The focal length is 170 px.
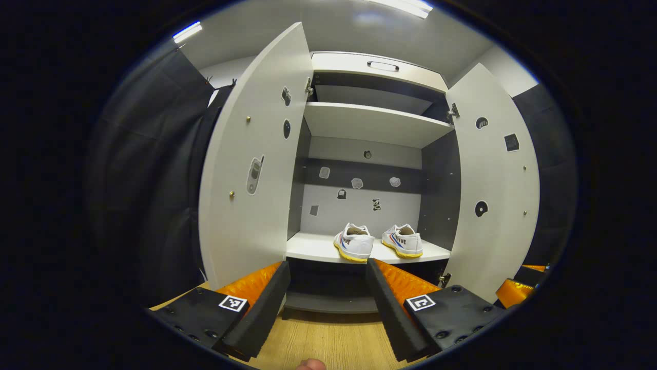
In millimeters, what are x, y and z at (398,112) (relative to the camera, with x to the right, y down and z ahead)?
(208, -249, 406)

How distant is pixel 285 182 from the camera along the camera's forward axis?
336 mm

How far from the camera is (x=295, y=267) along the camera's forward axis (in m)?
0.592

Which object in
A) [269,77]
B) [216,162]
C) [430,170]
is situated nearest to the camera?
[216,162]

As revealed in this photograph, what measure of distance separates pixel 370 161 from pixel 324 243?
40.7cm

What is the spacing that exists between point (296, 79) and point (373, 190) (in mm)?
530

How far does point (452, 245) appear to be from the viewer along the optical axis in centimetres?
35.3

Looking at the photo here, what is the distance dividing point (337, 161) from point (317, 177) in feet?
0.350

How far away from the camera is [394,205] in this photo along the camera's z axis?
2.118 ft

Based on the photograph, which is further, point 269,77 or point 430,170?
point 430,170

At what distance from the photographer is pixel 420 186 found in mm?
638

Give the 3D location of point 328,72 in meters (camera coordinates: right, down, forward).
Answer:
(0.002, -0.442, 0.430)

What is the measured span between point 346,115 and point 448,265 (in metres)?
0.602

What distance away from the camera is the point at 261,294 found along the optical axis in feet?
0.269

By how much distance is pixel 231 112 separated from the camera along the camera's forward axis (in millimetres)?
127

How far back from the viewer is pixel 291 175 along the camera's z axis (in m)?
0.377

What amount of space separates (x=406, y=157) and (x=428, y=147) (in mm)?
113

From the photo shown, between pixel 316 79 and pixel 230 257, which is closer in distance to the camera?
pixel 230 257

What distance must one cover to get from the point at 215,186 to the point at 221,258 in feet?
0.285

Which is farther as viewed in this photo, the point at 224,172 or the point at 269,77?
the point at 269,77

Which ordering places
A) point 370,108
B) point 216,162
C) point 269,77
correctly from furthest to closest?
point 370,108 > point 269,77 > point 216,162

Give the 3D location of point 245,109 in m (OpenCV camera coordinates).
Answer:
(-0.093, -0.100, 0.150)

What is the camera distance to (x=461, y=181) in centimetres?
35.0
